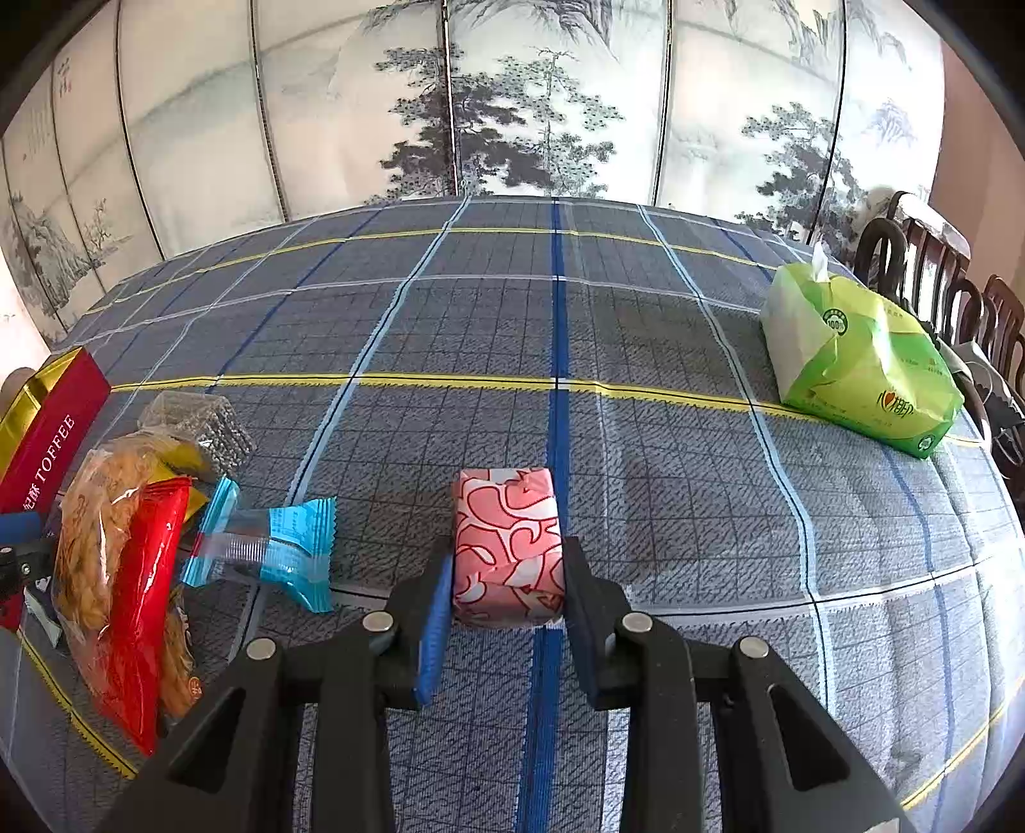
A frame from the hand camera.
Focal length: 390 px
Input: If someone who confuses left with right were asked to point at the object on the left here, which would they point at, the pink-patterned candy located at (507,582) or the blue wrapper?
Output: the pink-patterned candy
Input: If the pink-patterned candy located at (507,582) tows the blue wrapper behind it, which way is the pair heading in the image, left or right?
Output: right
